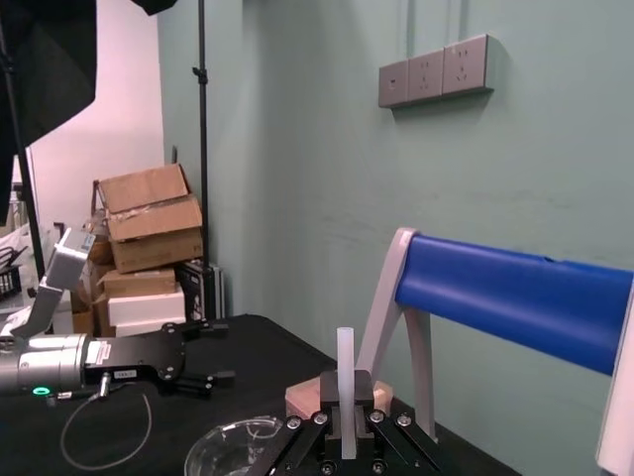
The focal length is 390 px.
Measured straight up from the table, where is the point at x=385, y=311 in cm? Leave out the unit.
19.4
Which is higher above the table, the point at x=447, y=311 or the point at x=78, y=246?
point at x=78, y=246
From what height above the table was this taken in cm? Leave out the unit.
32.1
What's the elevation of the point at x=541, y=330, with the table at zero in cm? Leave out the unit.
21.7
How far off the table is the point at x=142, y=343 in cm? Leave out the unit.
13.5
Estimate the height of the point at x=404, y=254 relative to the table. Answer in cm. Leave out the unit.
25.0
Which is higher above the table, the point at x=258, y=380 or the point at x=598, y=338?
point at x=598, y=338
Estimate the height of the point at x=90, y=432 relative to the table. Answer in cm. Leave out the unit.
0.0
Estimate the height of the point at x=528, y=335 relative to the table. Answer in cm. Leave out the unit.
21.1
